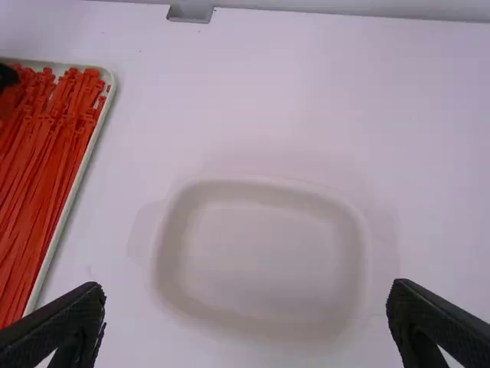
range to the white empty dish near column 261, row 261 from gripper tips: 20.5 cm
